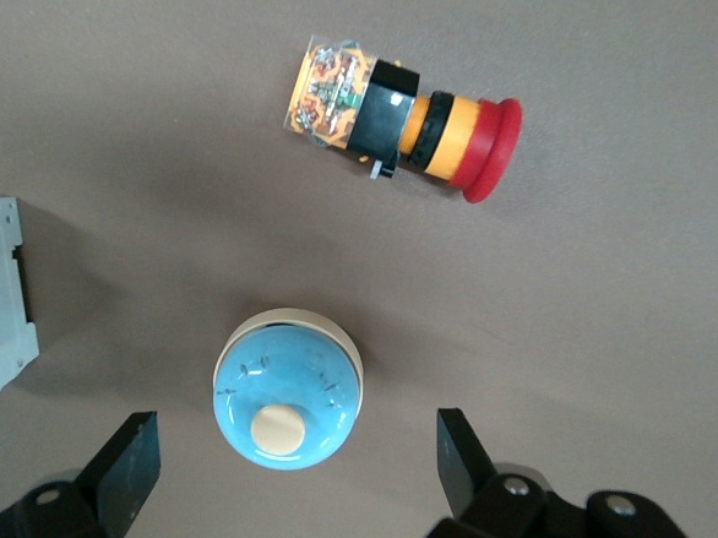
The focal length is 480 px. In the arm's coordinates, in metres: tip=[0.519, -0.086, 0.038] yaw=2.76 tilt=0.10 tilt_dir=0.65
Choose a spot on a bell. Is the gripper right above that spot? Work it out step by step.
Bell: at (287, 386)
Where the gripper would land: (300, 402)
Error right in the picture ≈ -0.004 m
Error up in the picture ≈ 0.006 m
Picture right, in the arm's axes = (cos(yaw), sin(yaw)) = (cos(2.76), sin(2.76)) = (-0.928, 0.372)
Picture up, in the arm's axes = (-sin(yaw), cos(yaw)) = (-0.372, -0.928)
Move = error right × picture right + error up × picture up = -0.004 × (-0.928, 0.372) + 0.006 × (-0.372, -0.928) = (0.001, -0.007) m
Goal = tip + move = (0.519, -0.086) + (0.001, -0.007) = (0.520, -0.093) m
Distance to move = √(0.001² + (-0.007)²) = 0.007 m
Lined up (within 0.02 m)? 0.007 < 0.02, so yes
